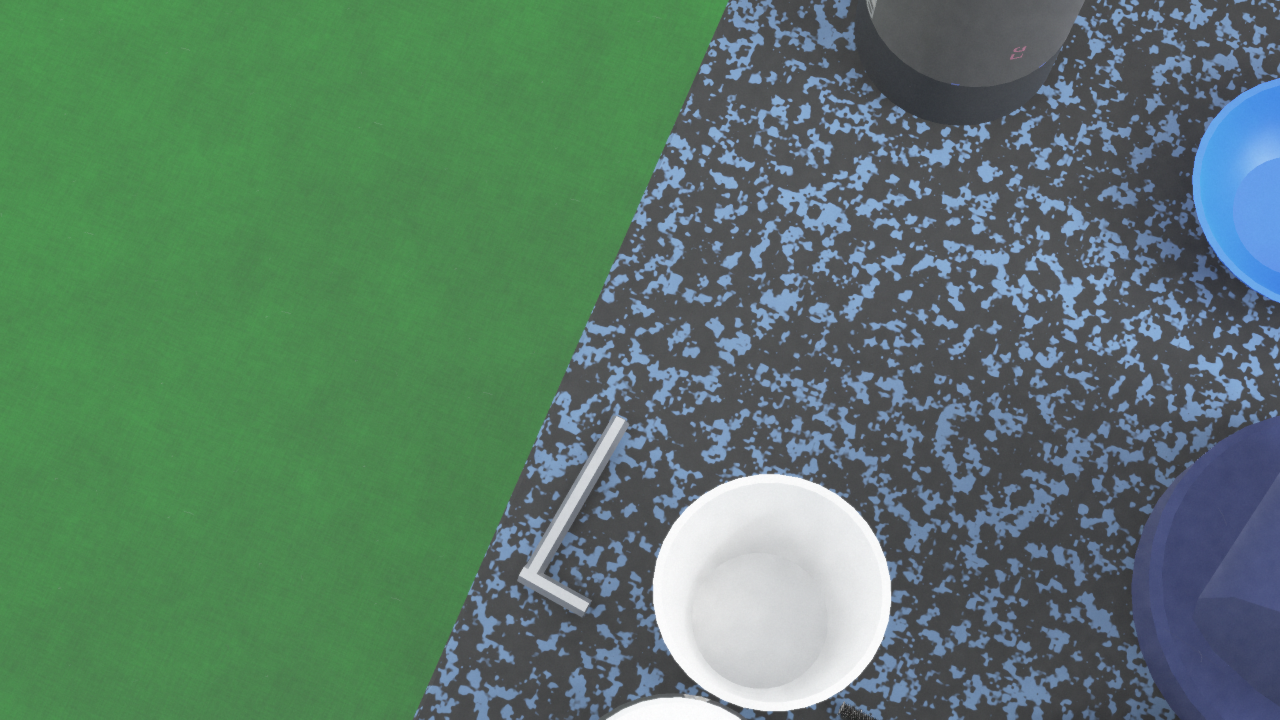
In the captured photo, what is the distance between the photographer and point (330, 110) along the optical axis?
150.7 cm

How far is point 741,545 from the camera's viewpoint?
74.9 centimetres

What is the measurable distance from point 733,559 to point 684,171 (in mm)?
168

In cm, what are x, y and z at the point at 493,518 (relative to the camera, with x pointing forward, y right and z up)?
(141.6, -10.9, -11.7)

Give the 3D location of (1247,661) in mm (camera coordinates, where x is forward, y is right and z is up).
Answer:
(662, 210, -104)

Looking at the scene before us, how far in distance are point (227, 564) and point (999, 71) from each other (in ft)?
2.716

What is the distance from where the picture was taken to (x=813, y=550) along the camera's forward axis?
0.737 metres

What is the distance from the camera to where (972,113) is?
802 millimetres

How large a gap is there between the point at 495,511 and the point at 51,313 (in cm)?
37.6

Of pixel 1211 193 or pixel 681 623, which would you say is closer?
pixel 681 623

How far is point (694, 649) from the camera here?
732 millimetres

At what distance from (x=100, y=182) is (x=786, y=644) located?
0.916m

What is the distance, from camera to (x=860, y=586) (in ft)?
2.324

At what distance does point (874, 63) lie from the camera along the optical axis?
805mm

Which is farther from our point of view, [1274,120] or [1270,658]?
[1274,120]

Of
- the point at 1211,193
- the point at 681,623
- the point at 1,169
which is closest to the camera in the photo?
the point at 681,623

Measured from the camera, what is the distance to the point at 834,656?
721mm

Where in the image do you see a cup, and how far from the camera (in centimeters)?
(772, 592), 75.5 centimeters
